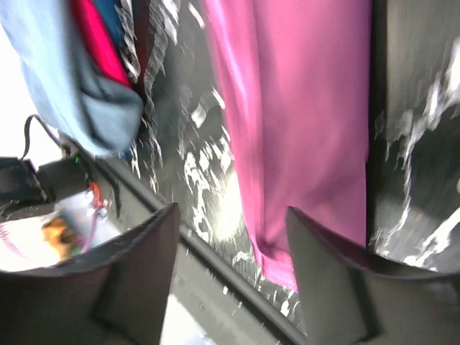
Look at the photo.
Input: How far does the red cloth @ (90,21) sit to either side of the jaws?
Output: 12.4 cm left, more or less.
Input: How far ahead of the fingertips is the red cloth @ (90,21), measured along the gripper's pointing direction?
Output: 18.3 cm forward.
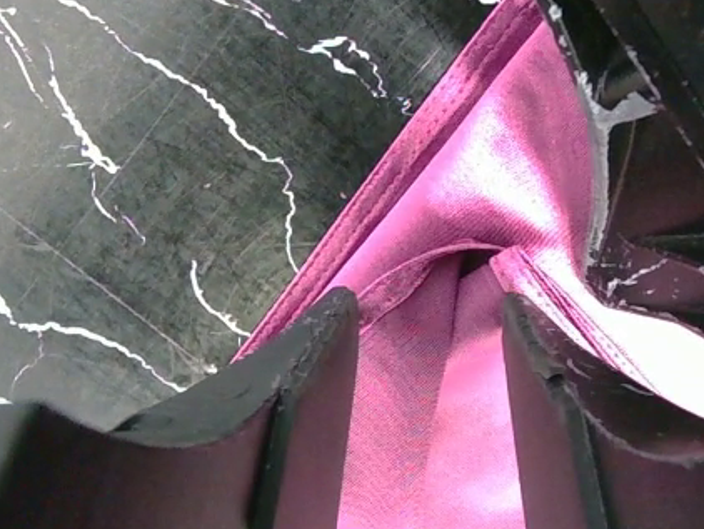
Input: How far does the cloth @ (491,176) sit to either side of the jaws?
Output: 1.4 cm right, more or less.
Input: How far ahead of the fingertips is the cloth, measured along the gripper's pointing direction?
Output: 3.1 cm forward.
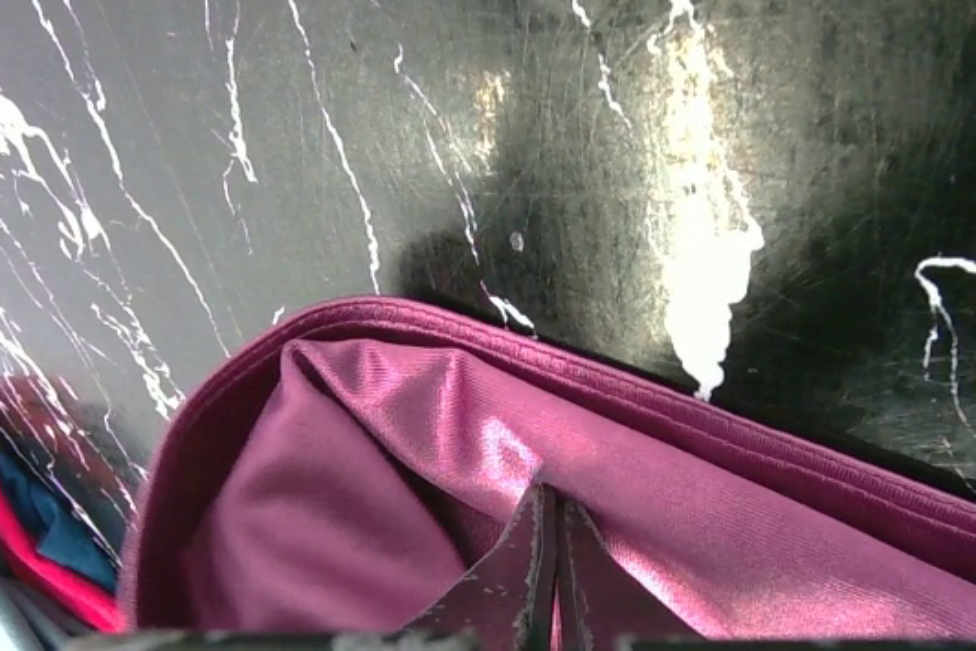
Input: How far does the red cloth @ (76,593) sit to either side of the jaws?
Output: 25.5 cm left, more or less.
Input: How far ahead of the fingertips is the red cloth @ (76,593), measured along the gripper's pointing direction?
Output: 9.0 cm forward.
